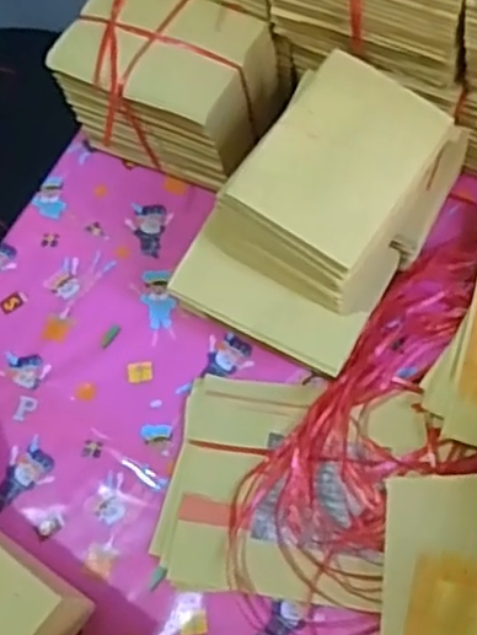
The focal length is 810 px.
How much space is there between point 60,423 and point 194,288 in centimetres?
16.9

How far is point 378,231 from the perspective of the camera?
60.3cm

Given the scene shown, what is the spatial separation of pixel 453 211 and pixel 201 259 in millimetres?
248

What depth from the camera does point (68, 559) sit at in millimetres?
661

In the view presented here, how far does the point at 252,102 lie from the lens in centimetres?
73.0

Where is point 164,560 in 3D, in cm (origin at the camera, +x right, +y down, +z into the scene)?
(-5.8, 19.2, 65.2)

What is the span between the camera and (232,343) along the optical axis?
2.387ft

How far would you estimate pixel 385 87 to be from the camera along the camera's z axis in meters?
0.633

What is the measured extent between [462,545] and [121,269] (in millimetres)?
389

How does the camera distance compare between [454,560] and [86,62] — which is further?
[86,62]

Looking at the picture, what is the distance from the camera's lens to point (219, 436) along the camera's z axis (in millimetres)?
686

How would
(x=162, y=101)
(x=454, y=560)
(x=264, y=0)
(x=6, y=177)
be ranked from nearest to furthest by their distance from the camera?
1. (x=454, y=560)
2. (x=264, y=0)
3. (x=162, y=101)
4. (x=6, y=177)

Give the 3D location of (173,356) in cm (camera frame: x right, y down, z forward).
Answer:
(-5.7, 3.5, 72.5)

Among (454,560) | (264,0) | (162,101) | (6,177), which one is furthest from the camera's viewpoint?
(6,177)

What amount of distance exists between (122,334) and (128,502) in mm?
151

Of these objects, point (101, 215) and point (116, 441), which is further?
point (101, 215)

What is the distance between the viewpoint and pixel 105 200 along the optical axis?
79.2 cm

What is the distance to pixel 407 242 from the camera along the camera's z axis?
678 mm

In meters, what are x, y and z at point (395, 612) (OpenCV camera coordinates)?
(0.115, 0.216, 0.592)

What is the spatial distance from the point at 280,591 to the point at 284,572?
14 millimetres

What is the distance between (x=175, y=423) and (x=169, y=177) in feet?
0.806

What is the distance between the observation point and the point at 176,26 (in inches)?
27.89

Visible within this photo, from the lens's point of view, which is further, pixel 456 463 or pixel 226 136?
pixel 226 136
